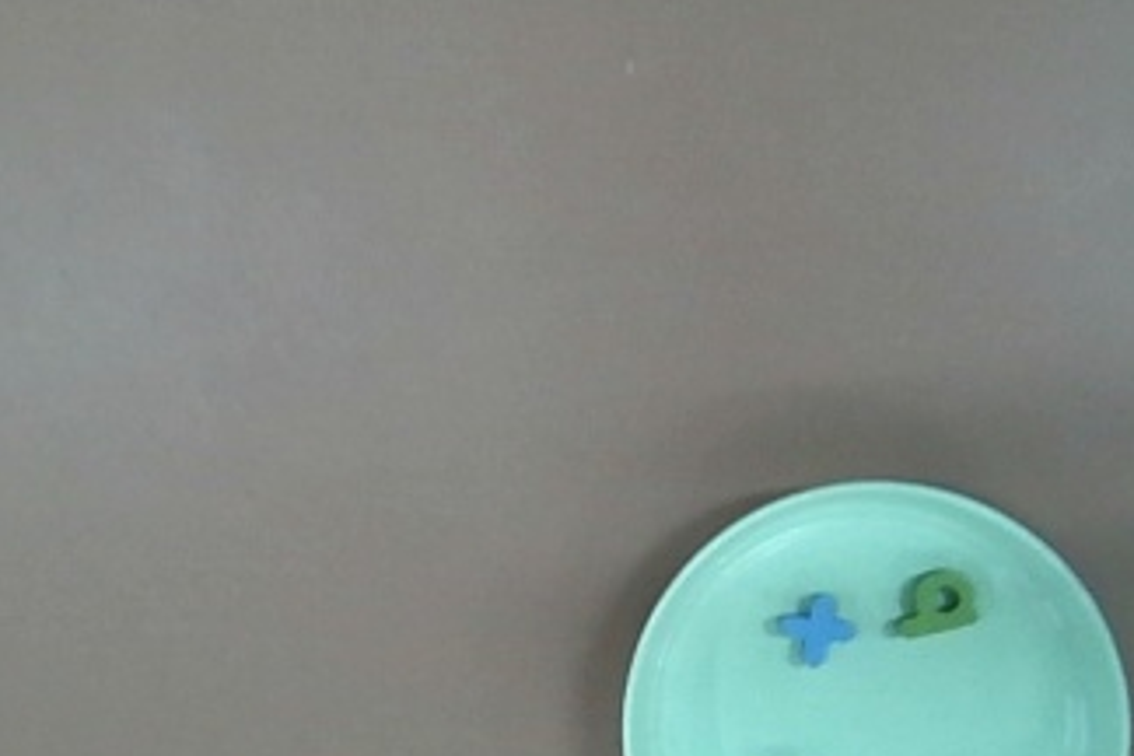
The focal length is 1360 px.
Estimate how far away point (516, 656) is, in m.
0.575
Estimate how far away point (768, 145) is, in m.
0.573
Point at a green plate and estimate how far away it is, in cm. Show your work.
Pixel: (985, 726)
Opposite edges: (623, 738), (1125, 692)
Apparent size = sqrt((1125 - 623)**2 + (738 - 692)**2) = 504 px
True size ~ 20.0 cm
Distance from the camera = focal length * true size / apparent size = 1360 * 20.0 / 504 = 54.0 cm
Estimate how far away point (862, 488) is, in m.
0.539
